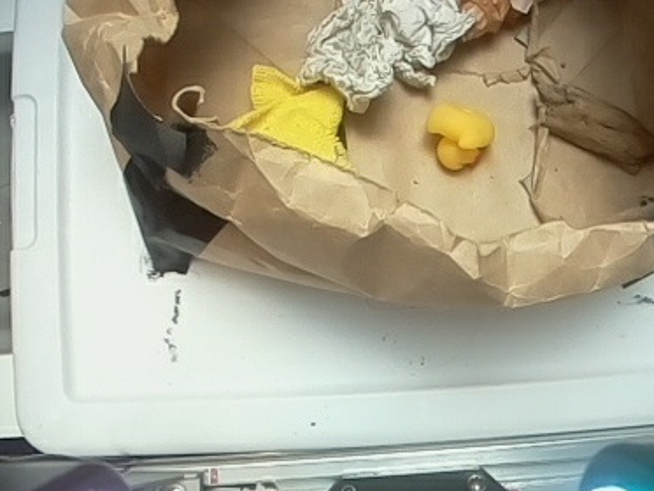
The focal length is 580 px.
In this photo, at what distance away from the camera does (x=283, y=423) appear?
28.7 centimetres

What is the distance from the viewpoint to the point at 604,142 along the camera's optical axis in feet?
0.94

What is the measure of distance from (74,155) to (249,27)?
117mm

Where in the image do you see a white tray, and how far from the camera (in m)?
(388, 356), 0.291 m

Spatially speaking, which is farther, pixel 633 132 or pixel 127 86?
pixel 633 132

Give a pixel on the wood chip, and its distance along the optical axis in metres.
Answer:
[602,132], 0.286 metres

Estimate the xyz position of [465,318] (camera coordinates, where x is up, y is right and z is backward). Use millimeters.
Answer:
(-37, 71, -292)

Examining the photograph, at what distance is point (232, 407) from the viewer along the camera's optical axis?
289 mm

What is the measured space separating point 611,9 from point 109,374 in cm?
32.6

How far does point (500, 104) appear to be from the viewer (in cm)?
31.0

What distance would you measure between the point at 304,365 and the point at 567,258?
0.15 metres

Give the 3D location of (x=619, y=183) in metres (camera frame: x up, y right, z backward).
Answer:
(0.033, 0.152, -0.296)

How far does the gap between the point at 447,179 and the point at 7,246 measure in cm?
24.2

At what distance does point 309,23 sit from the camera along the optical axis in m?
0.32

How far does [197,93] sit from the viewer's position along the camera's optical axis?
185 millimetres

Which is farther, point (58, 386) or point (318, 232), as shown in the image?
point (58, 386)

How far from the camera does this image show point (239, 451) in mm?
286

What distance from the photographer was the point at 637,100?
0.30 meters
